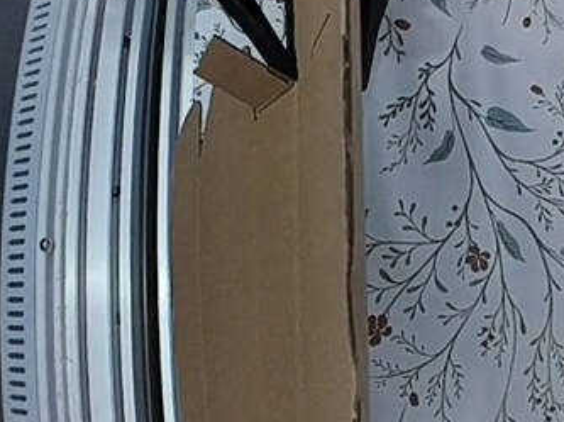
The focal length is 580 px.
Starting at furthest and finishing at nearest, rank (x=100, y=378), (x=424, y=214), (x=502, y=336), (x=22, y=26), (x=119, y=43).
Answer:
(x=22, y=26) → (x=119, y=43) → (x=100, y=378) → (x=424, y=214) → (x=502, y=336)

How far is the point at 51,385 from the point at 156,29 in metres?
0.28

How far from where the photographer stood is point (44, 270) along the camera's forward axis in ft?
1.37

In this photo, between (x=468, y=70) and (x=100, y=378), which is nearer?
(x=468, y=70)

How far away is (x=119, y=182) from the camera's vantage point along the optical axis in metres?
0.41

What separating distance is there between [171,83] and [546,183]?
27.1cm

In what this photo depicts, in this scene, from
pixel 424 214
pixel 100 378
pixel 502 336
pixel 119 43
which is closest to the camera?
pixel 502 336

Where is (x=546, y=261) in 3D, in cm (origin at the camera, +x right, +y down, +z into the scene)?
(15.6, 3.1, 31.8)

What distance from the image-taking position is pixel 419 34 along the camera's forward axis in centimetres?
36.6

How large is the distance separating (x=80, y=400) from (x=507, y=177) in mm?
331

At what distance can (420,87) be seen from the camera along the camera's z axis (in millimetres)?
359

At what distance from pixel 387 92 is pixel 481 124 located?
6.5cm

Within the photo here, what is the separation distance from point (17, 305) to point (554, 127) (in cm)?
40.8

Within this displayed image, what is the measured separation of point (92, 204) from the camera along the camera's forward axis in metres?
0.41

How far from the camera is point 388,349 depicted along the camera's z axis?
13.28 inches

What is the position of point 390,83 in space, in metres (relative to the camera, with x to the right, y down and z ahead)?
(0.070, -0.083, 0.367)

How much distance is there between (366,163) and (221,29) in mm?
151

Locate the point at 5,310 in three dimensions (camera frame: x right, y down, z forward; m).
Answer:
(-0.221, 0.080, 0.422)

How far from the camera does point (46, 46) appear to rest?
460 millimetres

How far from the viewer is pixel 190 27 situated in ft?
1.38

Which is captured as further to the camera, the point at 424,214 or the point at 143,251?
the point at 143,251

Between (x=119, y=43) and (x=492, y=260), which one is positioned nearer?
(x=492, y=260)

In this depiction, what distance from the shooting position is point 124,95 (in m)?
0.43
